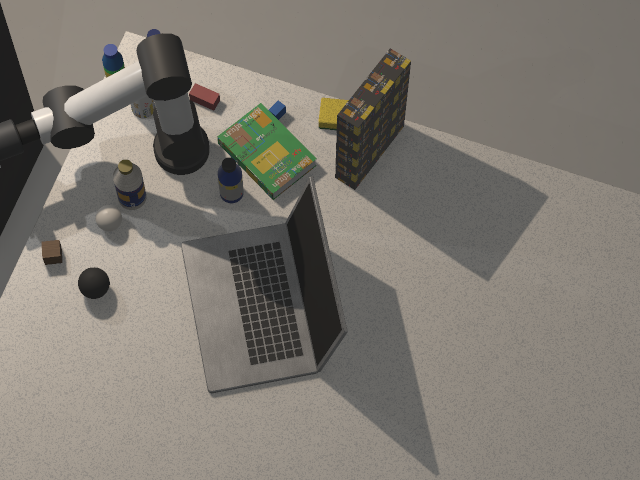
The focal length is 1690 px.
Prompt: Quick one: depth of the laptop near (265, 300)?
a: 11.7 ft
b: 67.0 ft
c: 37.4 ft
d: 20.9 ft
Response: a: 11.7 ft

Prompt: Quick one: depth of the block near (204, 96)?
a: 20.8 ft
b: 12.2 ft
Response: b: 12.2 ft

Prompt: Quick one: depth of pixel (201, 41)?
a: 15.6 ft
b: 7.9 ft
c: 21.9 ft
d: 11.1 ft
Response: a: 15.6 ft

Prompt: Quick one: depth of pixel (219, 282)?
a: 39.2 ft
b: 6.4 ft
c: 21.4 ft
d: 11.7 ft
Response: d: 11.7 ft

Prompt: Quick one: depth of pixel (457, 388)?
a: 18.4 ft
b: 4.4 ft
c: 7.1 ft
d: 11.5 ft
Response: d: 11.5 ft

Prompt: Quick one: depth of the bottle near (129, 185)?
a: 11.6 ft
b: 6.4 ft
c: 1.9 ft
d: 3.5 ft
Response: a: 11.6 ft

Prompt: How far is the bottle near (129, 185) from the block near (204, 96)?
a: 1.6 ft
b: 2.4 ft
c: 1.0 ft
d: 3.7 ft
Response: c: 1.0 ft

